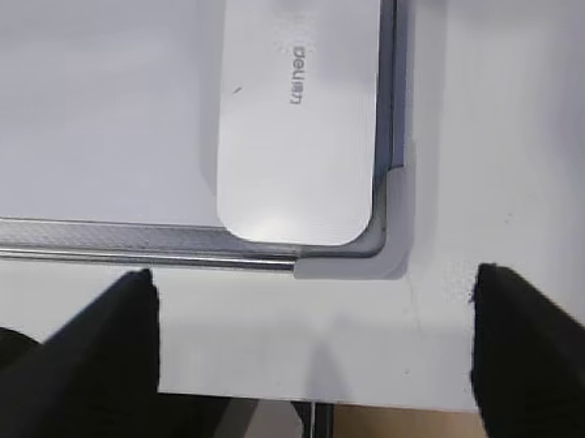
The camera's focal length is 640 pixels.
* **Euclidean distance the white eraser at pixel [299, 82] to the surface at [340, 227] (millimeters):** 58
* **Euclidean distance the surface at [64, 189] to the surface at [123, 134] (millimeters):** 35
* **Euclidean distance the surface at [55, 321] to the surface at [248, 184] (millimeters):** 115
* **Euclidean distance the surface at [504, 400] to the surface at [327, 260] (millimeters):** 166
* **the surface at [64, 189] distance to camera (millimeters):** 290
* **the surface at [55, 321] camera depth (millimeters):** 296
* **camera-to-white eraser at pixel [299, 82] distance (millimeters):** 245
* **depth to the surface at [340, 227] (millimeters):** 249
